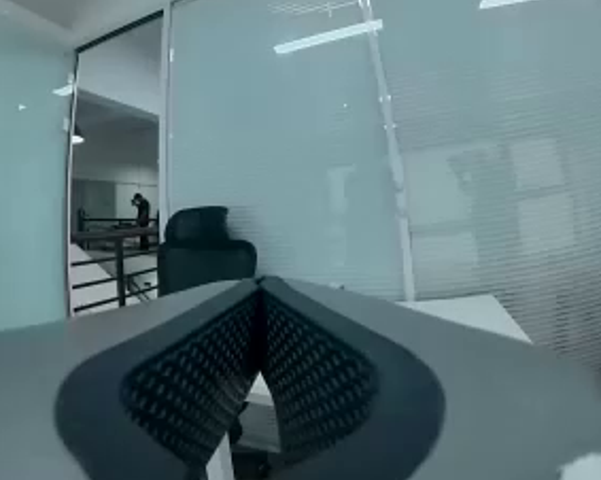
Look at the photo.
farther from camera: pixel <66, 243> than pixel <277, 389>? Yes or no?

yes

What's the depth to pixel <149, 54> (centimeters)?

166.7

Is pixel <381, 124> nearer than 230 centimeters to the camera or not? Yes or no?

yes

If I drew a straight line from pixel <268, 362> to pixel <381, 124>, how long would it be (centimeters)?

122.7

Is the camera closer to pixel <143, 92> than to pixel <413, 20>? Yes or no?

no

